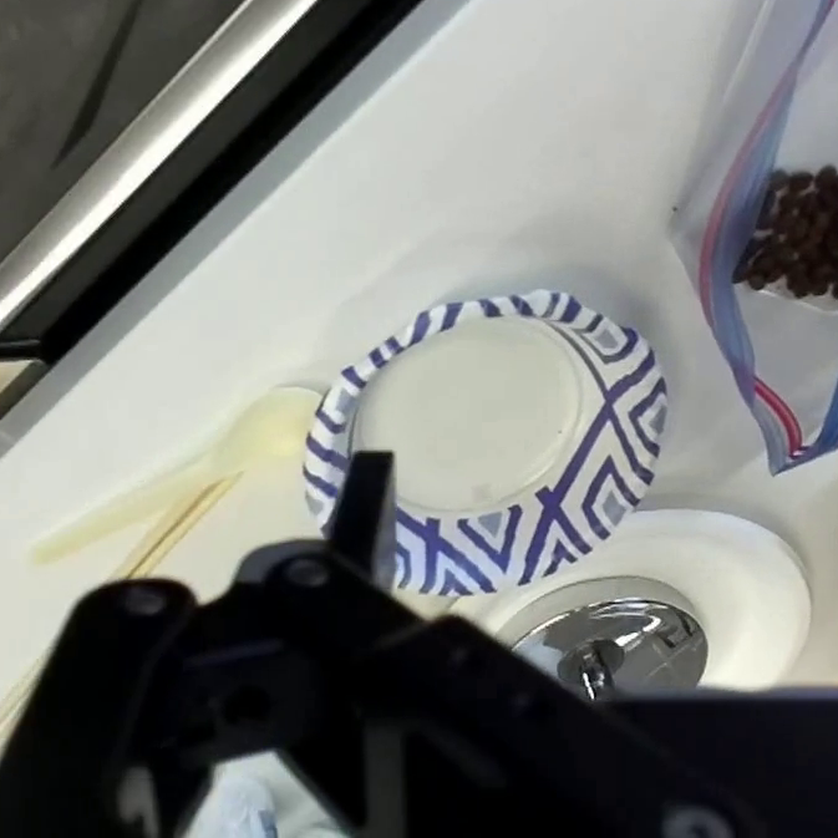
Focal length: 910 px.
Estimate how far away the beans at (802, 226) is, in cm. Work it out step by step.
True size: about 5.4 cm
Opposite edges: (794, 296), (809, 171)
Size in the image = sqrt((809 - 794)^2 + (296 - 171)^2) = 126 px
Distance from the camera = focal length * true size / size in the image = 910 * 5.4 / 126 = 39.0 cm
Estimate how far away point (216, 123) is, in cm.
35.8
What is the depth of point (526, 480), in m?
0.419
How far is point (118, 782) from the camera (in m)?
0.081
